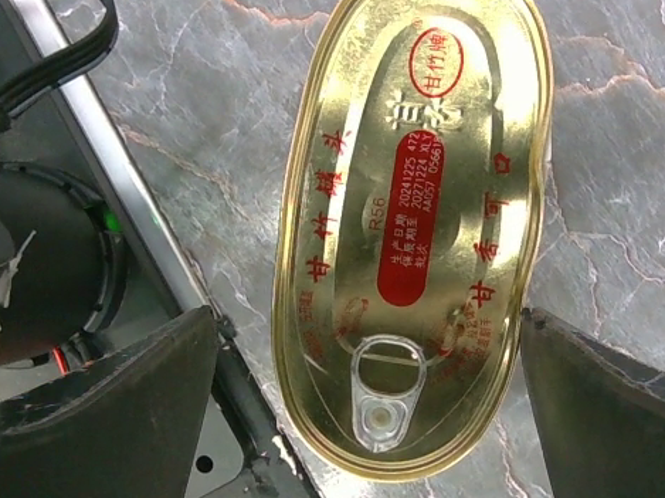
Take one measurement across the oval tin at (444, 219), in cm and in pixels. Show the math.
True size ≈ 7.3 cm
Edge pixels: (283, 193), (538, 235)
Size in the image = sqrt((538 - 283)^2 + (235 - 193)^2) = 258 px
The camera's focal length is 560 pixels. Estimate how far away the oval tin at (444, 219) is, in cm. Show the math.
Distance = focal length * true size / size in the image = 560 * 7.3 / 258 = 15.8 cm
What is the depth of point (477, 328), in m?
0.156
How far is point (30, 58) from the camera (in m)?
0.194
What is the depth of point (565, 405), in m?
0.117
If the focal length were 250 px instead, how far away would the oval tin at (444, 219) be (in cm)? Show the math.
Distance = focal length * true size / size in the image = 250 * 7.3 / 258 = 7.1 cm
